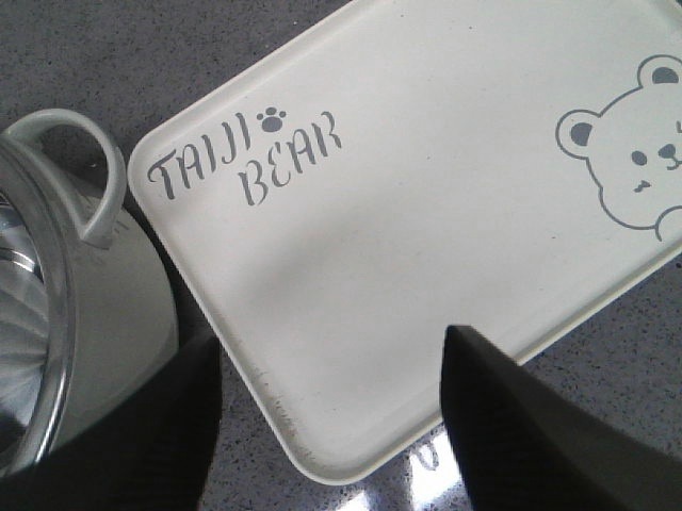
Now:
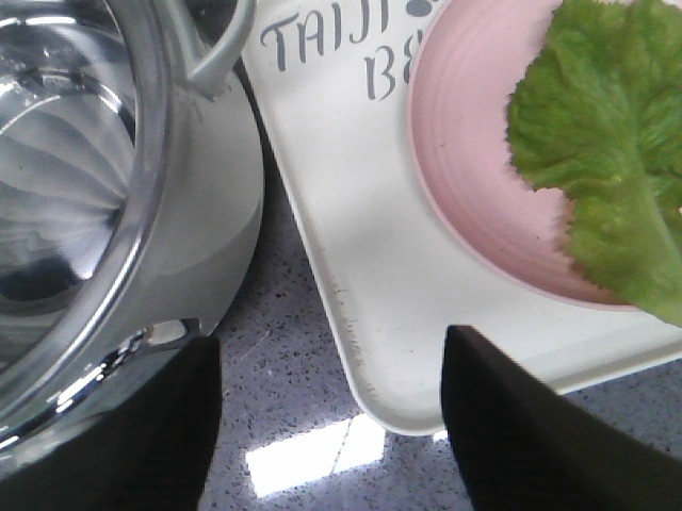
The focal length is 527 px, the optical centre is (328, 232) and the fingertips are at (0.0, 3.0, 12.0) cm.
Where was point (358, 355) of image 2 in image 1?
[291, 426]
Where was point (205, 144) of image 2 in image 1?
[107, 284]
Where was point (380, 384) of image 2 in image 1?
[315, 447]
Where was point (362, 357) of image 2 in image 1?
[294, 427]
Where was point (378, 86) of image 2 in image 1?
[254, 194]
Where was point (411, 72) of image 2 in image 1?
[278, 177]
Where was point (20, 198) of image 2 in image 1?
out of view
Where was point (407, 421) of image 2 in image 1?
[345, 471]
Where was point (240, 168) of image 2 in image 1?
[145, 294]
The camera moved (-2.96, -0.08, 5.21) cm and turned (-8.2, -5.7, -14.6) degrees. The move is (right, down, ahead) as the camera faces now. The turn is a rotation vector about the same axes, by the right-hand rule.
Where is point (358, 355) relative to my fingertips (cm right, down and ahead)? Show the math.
Match in image 1: (291, 426)
Lens distortion: small
Corrected for the turn = (291, 426) rotated by (8.2, 5.7, 14.6) degrees = (307, 336)
Parallax in x = 307 − 358 = -51 px
Pixels from centre = 307 − 328 = -21 px
Depth = (focal length × move right − pixels from centre × move ahead) ÷ parallax = (527 × (-2.96) − (-21) × 5.21) ÷ (-51) = (-1559.92 − (-109.41)) ÷ (-51) = -1450.51 ÷ (-51) = 28.4 cm
Right of the camera = (x − centre x) × depth ÷ focal length = (358 − 328) × 28.4 ÷ 527 = 1.6 cm
Down from the camera = (y − centre y) × depth ÷ focal length = (355 − 232) × 28.4 ÷ 527 = 6.6 cm
From the fingertips = (right, down, depth) − fingertips = (1.6, 6.6, 28.4) − (0.0, 3.0, 12.0) = (1.6, 3.6, 16.4) cm
Between the fingers? no
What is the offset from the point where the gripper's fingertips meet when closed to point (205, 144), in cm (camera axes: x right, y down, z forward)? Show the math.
Match in image 1: (107, 284)
Lens distortion: small
Corrected for the turn = (107, 284) rotated by (8.2, 5.7, 14.6) degrees = (169, 160)
Parallax in x = 169 − 205 = -36 px
Pixels from centre = 169 − 328 = -159 px
Depth = (focal length × move right − pixels from centre × move ahead) ÷ parallax = (527 × (-2.96) − (-159) × 5.21) ÷ (-36) = (-1559.92 − (-828.39)) ÷ (-36) = -731.53 ÷ (-36) = 20.3 cm
Right of the camera = (x − centre x) × depth ÷ focal length = (205 − 328) × 20.3 ÷ 527 = -4.7 cm
Down from the camera = (y − centre y) × depth ÷ focal length = (144 − 232) × 20.3 ÷ 527 = -3.4 cm
From the fingertips = (right, down, depth) − fingertips = (-4.7, -3.4, 20.3) − (0.0, 3.0, 12.0) = (-4.7, -6.4, 8.3) cm
Between the fingers? no
